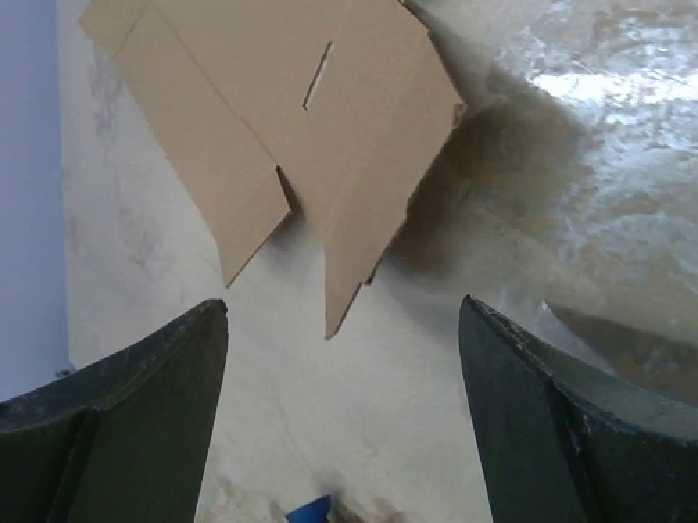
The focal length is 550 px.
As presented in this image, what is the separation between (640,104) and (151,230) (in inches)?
12.54

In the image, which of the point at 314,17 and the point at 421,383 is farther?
the point at 314,17

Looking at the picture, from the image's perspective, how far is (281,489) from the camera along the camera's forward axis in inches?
11.04

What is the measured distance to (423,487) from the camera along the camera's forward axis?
20.3 cm

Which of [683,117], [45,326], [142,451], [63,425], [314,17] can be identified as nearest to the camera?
[63,425]

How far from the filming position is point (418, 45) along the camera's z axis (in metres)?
0.181

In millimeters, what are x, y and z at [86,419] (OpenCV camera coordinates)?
(-34, 21, 71)

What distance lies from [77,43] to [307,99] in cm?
34.1

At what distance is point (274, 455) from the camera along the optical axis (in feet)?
0.925

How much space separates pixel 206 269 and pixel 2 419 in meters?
0.253

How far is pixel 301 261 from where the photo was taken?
246 millimetres

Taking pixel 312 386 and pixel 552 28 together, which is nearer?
pixel 552 28

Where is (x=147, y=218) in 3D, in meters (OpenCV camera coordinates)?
(-0.140, -0.030, 0.378)

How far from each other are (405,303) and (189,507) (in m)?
0.107

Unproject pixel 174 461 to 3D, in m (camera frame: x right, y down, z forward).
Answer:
(-0.033, 0.038, 0.104)

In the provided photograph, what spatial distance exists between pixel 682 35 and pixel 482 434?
4.04 inches

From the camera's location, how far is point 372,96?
0.659 ft

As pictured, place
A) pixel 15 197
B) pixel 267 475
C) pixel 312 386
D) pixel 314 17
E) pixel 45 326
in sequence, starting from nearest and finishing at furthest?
1. pixel 314 17
2. pixel 312 386
3. pixel 267 475
4. pixel 15 197
5. pixel 45 326

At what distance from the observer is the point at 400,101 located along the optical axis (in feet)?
0.602

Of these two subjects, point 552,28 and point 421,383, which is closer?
point 552,28

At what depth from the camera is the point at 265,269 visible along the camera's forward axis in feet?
0.885

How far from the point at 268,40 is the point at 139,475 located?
210 millimetres

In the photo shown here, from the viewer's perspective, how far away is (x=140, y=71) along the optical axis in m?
0.343
